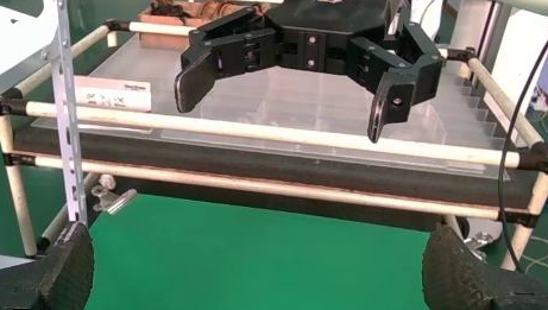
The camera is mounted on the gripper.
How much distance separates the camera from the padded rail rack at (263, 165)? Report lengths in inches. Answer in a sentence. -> Looking through the camera, the padded rail rack at (263, 165) is about 38.8 in away.
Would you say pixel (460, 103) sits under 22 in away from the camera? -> No
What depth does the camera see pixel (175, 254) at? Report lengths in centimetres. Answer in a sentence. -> Pixel (175, 254) appears at a camera distance of 69.8 cm.
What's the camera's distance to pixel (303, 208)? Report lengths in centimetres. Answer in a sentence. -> The z-distance from the camera to pixel (303, 208) is 98.5 cm.
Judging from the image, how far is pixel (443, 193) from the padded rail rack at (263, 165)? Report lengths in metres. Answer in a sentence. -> The 3D distance between pixel (443, 193) and the padded rail rack at (263, 165) comes to 0.336 m.
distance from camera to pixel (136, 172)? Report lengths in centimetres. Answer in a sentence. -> Seen from the camera, pixel (136, 172) lies at a depth of 98.3 cm.
